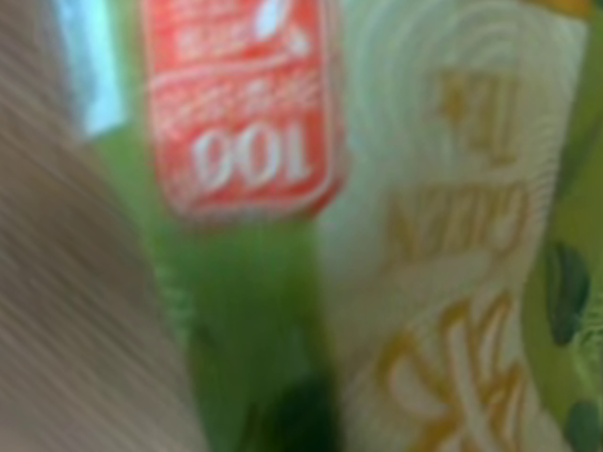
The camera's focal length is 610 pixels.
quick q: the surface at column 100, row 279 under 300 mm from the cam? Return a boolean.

true

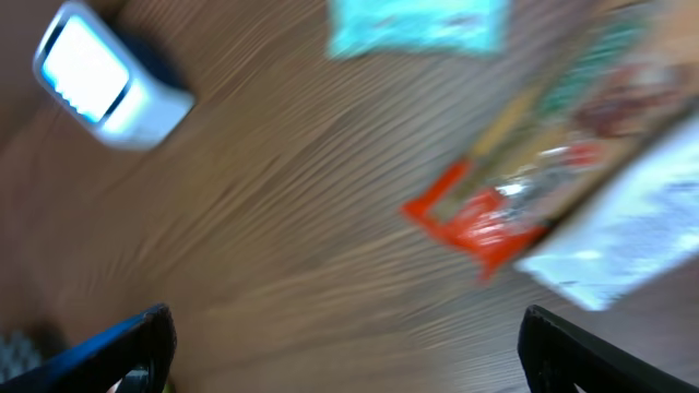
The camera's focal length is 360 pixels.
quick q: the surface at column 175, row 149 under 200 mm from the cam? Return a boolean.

false

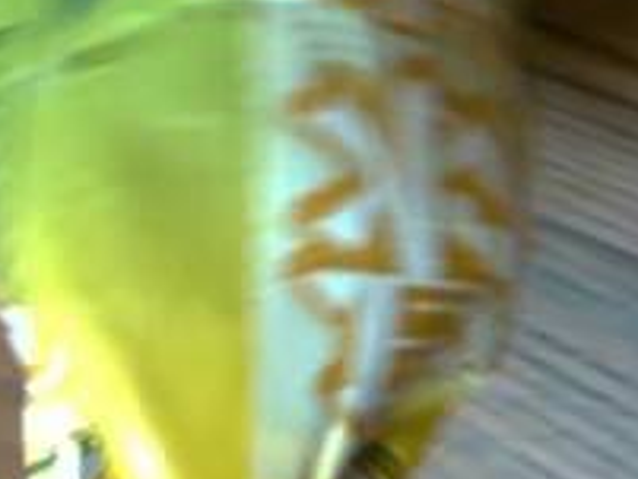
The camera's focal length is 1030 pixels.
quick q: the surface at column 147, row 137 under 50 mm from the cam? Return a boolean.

false

